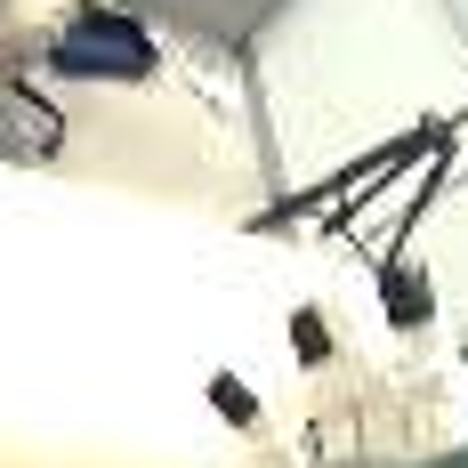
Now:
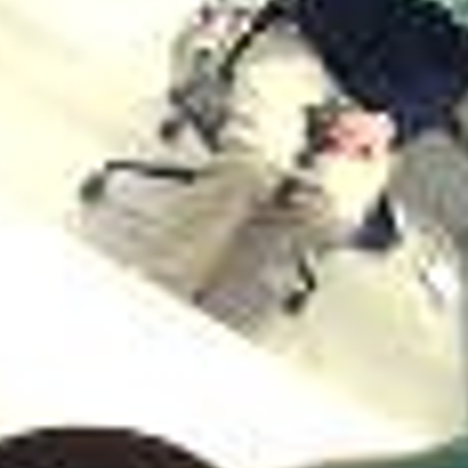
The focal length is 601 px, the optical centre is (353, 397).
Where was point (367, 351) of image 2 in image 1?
[149, 173]
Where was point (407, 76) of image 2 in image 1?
out of view
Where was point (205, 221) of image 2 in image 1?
out of view
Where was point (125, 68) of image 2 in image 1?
out of view
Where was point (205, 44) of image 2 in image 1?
out of view
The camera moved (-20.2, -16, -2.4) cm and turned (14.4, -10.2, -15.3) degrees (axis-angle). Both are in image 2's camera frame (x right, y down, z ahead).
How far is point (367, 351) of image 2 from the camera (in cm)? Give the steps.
Match in image 1: (149, 173)
Lens distortion: too large to triangulate
Depth ≈ 189.9 cm
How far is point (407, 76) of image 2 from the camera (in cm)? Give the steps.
Match in image 1: out of view, so can't triangulate
Depth ≈ 122.8 cm
